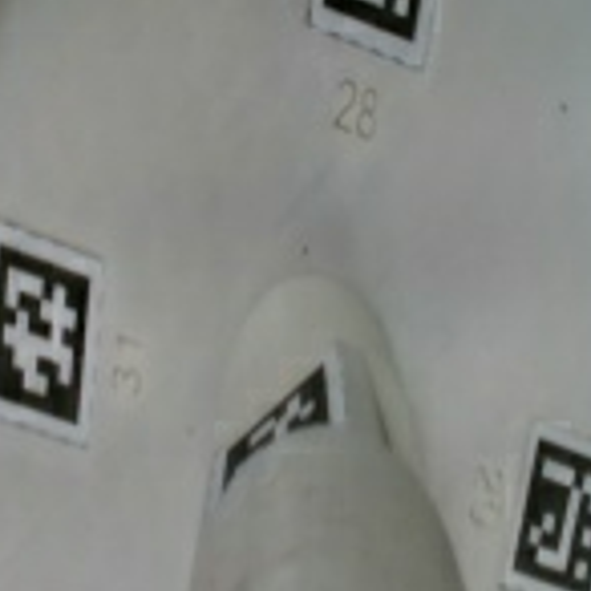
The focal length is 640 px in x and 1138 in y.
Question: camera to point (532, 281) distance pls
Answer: 0.147 m

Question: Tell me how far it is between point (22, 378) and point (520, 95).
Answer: 0.117 m

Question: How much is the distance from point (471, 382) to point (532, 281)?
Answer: 0.019 m

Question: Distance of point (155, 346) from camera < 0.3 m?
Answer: Yep

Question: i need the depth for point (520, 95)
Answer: 0.141 m

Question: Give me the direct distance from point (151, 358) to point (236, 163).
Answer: 0.032 m

